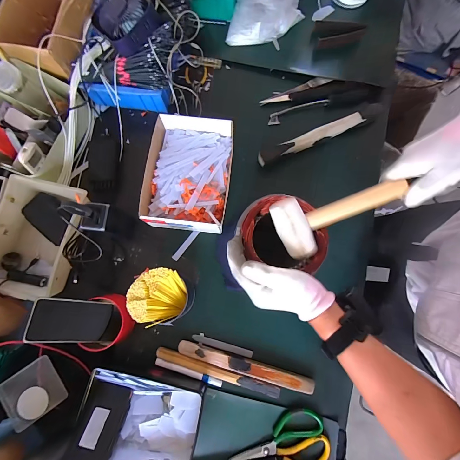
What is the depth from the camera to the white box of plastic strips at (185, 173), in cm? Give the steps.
Edges: (193, 116), (179, 229)
Actual size across the view ≈ 25.6 cm
Size in the image = √((193 - 179)² + (229 - 116)²) = 114 px
Focal length ≈ 250 px
Distance = focal length · actual size / size in the image = 250 · 25.6 / 114 = 56.1 cm
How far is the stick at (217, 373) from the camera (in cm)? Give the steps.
Edges: (156, 355), (278, 397)
Actual size across the view ≈ 26.1 cm
Size in the image = √((278 - 156)² + (397 - 355)²) = 129 px
Distance = focal length · actual size / size in the image = 250 · 26.1 / 129 = 50.6 cm
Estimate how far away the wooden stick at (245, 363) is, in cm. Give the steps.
Edges: (178, 346), (314, 388)
Actual size across the view ≈ 28.7 cm
Size in the image = √((314 - 178)² + (388 - 346)²) = 142 px
Distance = focal length · actual size / size in the image = 250 · 28.7 / 142 = 50.5 cm
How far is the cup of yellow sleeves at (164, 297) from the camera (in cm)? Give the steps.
Edges: (125, 298), (193, 298)
Actual size across the view ≈ 13.8 cm
Size in the image = 193 - 125 = 68 px
Distance = focal length · actual size / size in the image = 250 · 13.8 / 68 = 50.7 cm
